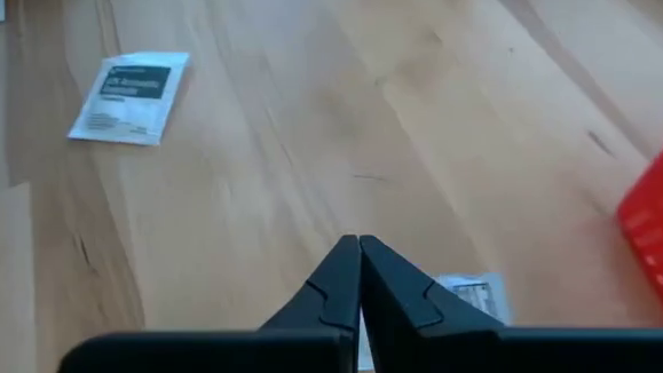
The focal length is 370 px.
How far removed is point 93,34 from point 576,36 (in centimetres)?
28.0

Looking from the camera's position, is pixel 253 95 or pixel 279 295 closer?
pixel 279 295

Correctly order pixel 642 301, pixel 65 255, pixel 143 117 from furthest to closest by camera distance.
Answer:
pixel 143 117
pixel 65 255
pixel 642 301

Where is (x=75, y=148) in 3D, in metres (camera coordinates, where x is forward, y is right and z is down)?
(0.190, -0.134, -0.020)

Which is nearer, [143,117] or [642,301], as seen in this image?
[642,301]

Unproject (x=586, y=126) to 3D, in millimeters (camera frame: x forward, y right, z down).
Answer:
(172, 118, -28)

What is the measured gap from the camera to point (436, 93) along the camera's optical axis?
187mm

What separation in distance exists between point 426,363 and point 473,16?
20.6cm

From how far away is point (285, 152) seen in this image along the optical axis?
17.9 cm

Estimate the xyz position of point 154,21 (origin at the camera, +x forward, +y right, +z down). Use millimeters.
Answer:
(228, -111, -103)

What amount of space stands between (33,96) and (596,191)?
293 millimetres

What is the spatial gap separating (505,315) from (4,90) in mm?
287

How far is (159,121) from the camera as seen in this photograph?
0.628 feet

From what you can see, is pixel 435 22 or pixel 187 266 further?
pixel 435 22

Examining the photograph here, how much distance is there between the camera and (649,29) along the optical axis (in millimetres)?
192

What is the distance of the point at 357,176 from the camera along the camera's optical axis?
6.71 inches

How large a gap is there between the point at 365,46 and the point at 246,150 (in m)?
0.09

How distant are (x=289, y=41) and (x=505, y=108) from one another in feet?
0.40

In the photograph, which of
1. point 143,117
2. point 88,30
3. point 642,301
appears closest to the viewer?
point 642,301

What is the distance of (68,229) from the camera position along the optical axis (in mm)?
170

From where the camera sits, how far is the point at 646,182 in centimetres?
13.3

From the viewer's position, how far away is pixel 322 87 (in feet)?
0.64

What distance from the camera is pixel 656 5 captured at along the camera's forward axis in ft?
0.65
